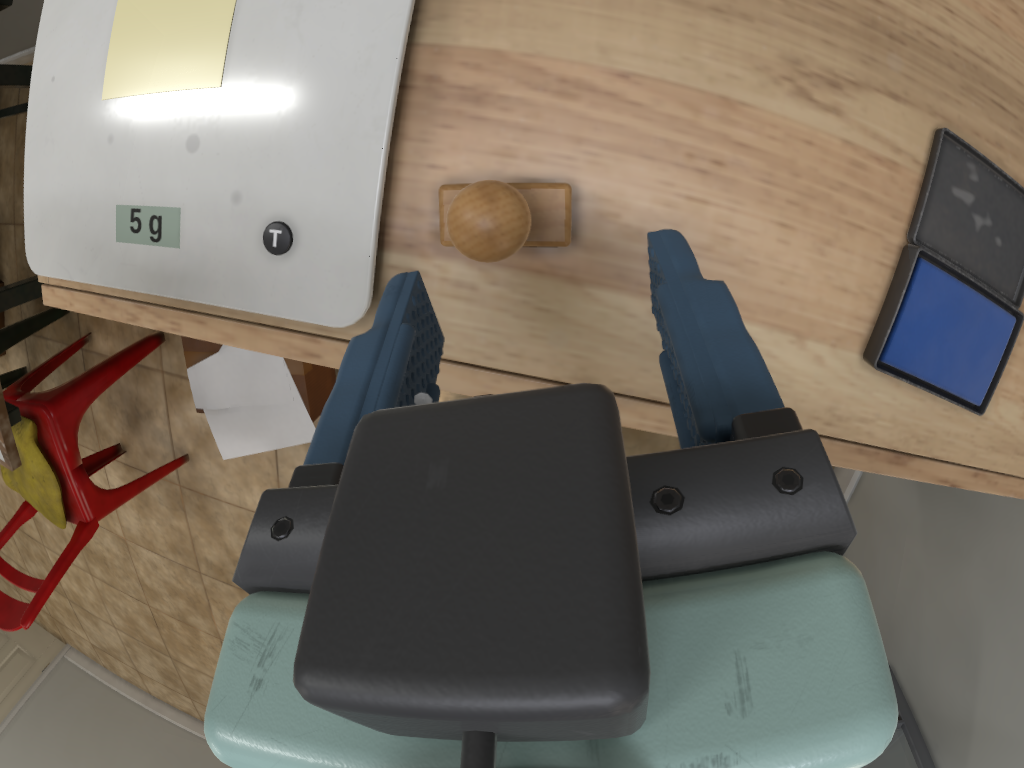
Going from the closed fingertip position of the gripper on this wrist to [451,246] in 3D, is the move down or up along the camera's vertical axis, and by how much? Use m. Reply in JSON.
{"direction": "up", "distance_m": 0.036}

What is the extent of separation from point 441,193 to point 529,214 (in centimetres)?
6.4

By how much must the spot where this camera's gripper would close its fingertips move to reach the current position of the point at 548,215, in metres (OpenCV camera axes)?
(0.008, -0.047, 0.070)

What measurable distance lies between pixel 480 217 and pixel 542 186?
0.064 meters

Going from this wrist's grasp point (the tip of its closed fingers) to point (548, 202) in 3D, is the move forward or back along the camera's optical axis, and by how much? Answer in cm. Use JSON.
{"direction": "forward", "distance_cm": 6.7}

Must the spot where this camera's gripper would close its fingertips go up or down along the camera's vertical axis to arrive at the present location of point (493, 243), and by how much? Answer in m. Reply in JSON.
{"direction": "up", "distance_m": 0.020}

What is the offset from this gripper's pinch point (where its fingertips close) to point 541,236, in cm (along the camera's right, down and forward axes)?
(0.5, -3.8, 7.4)

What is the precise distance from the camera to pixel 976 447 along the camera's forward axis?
0.837ft

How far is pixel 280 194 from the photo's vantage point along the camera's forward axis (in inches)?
9.13

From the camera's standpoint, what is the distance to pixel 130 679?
6.993 ft

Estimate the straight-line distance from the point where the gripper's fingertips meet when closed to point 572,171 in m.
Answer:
0.107

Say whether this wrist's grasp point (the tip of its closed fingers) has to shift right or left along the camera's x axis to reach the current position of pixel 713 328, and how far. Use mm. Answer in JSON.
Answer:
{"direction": "right", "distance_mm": 35}

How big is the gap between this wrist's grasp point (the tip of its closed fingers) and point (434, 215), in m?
0.117

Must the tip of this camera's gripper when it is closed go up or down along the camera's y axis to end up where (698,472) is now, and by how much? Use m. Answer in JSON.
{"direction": "down", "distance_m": 0.042}

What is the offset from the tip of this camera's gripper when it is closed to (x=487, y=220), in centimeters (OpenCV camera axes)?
(-1.7, -2.7, 1.6)

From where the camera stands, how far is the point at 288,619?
6.4cm

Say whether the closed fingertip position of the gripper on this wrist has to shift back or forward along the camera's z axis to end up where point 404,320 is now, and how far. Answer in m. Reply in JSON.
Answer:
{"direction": "back", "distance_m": 0.021}

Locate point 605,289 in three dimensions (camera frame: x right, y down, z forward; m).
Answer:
(0.047, -0.047, 0.252)

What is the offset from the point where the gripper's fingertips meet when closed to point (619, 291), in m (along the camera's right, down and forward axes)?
(0.046, -0.017, 0.096)
